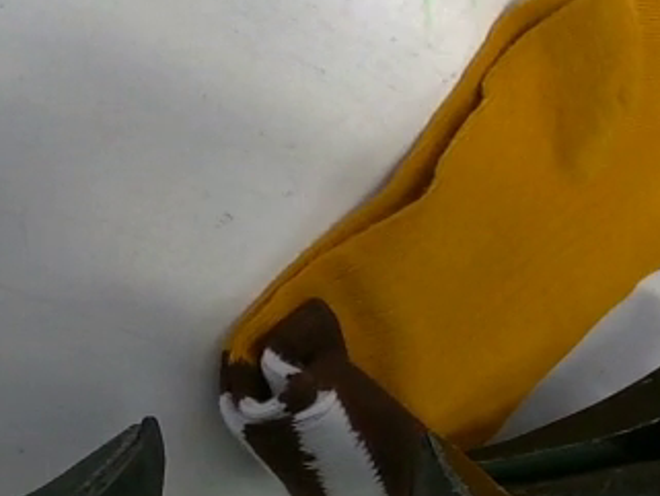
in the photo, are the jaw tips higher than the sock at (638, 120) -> No.
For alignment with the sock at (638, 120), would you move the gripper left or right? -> Right.
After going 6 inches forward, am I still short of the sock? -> No.
